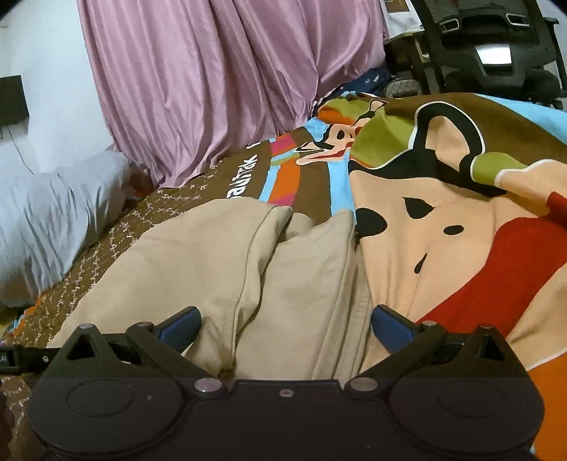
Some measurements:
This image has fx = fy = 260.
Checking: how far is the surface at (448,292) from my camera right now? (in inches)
4.8 in
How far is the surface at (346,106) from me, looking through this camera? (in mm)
885 mm
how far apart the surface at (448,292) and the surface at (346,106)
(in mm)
948 mm
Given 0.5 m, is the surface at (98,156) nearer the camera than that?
no
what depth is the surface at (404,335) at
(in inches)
3.7 in
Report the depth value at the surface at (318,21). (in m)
0.986 m
